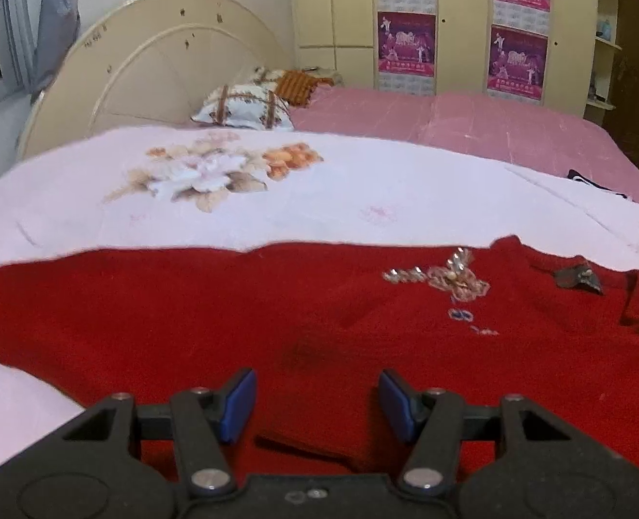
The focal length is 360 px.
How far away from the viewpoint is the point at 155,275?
0.711 ft

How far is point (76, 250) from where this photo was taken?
29.2 cm

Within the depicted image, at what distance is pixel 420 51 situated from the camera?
2.046 meters

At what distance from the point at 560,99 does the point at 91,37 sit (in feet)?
8.476

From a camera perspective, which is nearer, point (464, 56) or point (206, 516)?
point (206, 516)

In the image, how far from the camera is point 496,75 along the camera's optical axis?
1960 mm

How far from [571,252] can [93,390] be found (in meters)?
0.353

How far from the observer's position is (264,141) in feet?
1.471

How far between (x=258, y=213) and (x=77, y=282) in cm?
16.4

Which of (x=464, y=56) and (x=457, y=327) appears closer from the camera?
(x=457, y=327)

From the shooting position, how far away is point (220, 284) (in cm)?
21.0

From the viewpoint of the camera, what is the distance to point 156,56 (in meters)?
1.175

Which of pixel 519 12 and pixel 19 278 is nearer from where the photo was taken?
pixel 19 278

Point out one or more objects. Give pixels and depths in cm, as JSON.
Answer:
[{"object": "pale floral sheet", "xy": [212, 180], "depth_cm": 37.4}, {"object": "garment bore silver beadwork", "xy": [444, 277], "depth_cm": 22.8}]

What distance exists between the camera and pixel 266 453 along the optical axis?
4.86 inches

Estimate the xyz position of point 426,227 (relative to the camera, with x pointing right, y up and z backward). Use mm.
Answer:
(87, 27, -288)

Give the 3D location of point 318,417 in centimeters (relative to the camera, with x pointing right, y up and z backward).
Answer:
(0.0, -6.2, -13.3)

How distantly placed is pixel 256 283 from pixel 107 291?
0.326 feet
